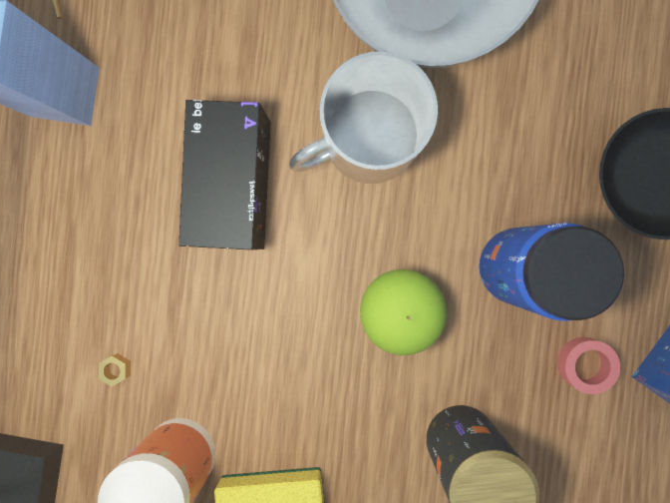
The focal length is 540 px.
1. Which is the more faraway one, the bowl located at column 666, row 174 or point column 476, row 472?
The bowl located at column 666, row 174
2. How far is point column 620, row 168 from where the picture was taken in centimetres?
About 51.4 centimeters
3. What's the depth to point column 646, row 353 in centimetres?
About 52.0 centimeters
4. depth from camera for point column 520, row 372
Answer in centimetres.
About 52.2 centimeters
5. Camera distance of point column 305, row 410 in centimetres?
About 52.5 centimeters
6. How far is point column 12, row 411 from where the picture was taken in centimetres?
About 52.9 centimeters
